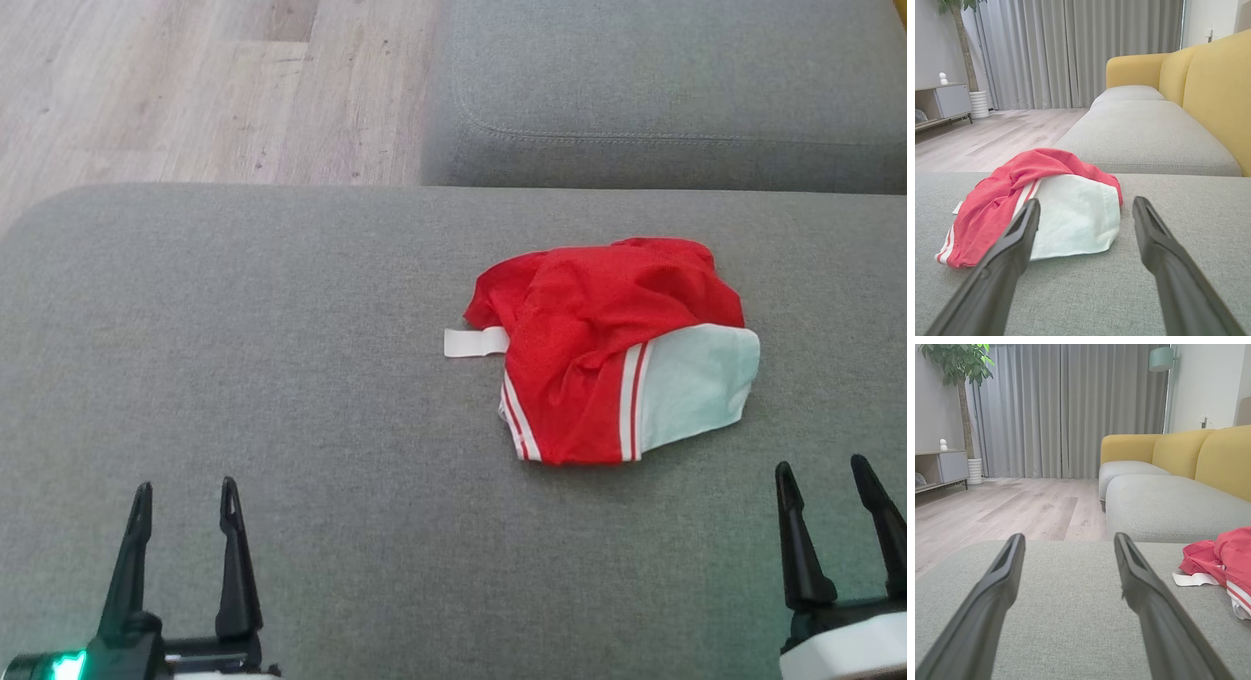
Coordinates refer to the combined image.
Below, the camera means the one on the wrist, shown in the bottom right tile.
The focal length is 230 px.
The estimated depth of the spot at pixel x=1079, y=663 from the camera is 8.4in.
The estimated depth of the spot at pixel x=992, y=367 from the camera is 133.7in.
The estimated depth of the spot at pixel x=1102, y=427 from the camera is 139.9in.
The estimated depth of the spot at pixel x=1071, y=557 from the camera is 16.3in.
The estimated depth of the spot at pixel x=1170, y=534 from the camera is 26.0in.
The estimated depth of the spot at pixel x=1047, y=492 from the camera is 106.9in.
